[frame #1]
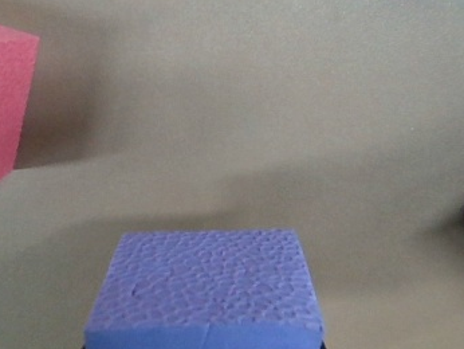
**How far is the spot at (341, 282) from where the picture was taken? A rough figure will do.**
25 cm.

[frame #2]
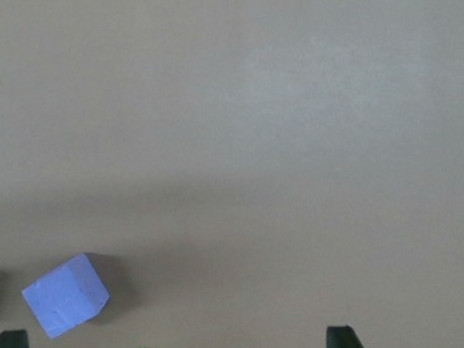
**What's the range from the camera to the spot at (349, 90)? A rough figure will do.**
The spot at (349, 90) sits about 55 cm away.

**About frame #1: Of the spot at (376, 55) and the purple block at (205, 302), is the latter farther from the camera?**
Nope.

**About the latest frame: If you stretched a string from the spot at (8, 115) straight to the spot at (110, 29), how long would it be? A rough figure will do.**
Looks like 15 cm.

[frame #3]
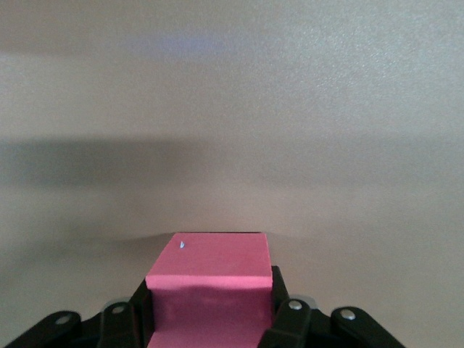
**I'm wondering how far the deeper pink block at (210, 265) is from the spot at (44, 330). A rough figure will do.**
Just about 7 cm.

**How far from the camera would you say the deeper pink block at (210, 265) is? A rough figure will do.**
The depth is 14 cm.

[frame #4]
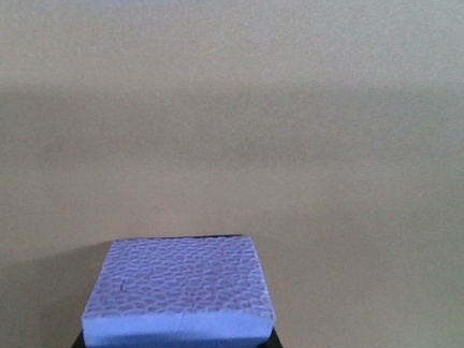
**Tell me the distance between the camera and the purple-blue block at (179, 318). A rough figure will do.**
Estimated at 12 cm.

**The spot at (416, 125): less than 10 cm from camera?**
Nope.

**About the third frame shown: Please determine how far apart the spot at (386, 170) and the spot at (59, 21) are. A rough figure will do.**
Best guess: 21 cm.

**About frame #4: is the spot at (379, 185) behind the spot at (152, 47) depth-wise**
Yep.

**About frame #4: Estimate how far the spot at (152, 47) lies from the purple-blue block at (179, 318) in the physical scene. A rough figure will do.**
approx 9 cm

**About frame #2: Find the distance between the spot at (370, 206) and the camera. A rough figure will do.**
57 cm from the camera.

